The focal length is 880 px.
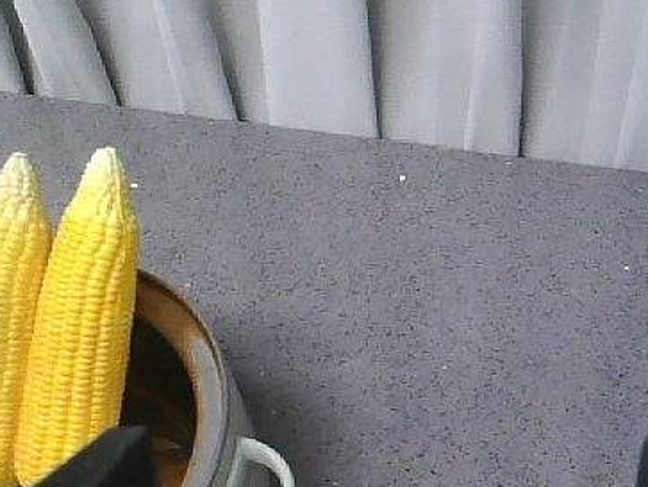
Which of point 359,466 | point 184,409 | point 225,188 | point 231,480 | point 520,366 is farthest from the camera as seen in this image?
point 225,188

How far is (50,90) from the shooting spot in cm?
83.7

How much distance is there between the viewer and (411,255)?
65.2 cm

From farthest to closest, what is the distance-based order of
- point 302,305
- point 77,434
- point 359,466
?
point 302,305, point 359,466, point 77,434

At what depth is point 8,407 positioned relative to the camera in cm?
46.3

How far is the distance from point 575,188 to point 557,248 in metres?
0.070

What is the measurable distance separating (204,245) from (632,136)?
343 mm

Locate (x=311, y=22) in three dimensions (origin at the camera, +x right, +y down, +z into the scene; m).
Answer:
(-0.009, -0.171, 0.692)

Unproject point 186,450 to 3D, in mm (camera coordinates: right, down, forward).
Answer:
(-74, 113, 486)

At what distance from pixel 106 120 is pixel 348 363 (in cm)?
35.9

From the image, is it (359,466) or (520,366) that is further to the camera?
(520,366)

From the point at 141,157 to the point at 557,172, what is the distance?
34.9cm

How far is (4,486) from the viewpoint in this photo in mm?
474

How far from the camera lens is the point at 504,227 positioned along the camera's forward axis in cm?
66.2

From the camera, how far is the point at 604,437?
1.714 feet

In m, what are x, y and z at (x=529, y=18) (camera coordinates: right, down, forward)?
(0.152, -0.166, 0.646)

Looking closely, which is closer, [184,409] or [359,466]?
[184,409]

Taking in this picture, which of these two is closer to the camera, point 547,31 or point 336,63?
point 547,31

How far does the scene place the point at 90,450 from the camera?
0.352 ft

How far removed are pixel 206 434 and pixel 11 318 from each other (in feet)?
0.407

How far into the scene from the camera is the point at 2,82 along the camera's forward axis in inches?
33.55

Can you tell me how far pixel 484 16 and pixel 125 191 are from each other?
0.314 metres

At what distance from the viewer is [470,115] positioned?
2.326 feet
